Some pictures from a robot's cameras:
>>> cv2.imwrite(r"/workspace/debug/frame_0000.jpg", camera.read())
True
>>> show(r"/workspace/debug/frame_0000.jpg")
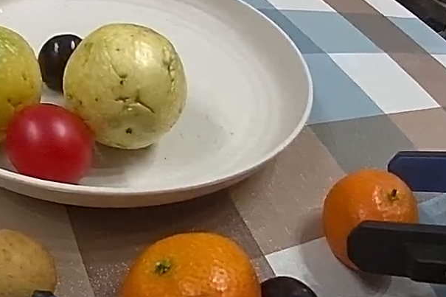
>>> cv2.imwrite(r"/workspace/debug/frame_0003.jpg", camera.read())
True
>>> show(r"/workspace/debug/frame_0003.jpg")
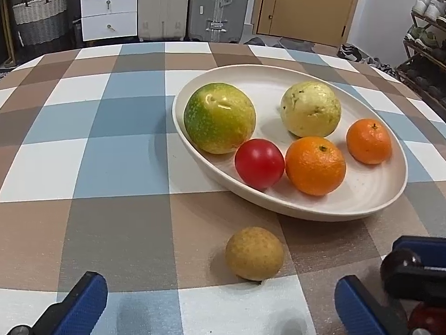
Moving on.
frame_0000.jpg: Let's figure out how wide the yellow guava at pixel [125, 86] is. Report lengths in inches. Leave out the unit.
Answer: 2.0
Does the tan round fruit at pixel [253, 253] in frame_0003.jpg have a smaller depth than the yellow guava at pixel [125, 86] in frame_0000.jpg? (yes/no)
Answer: Yes.
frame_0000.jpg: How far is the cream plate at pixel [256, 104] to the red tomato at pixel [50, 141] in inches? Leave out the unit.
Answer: 5.1
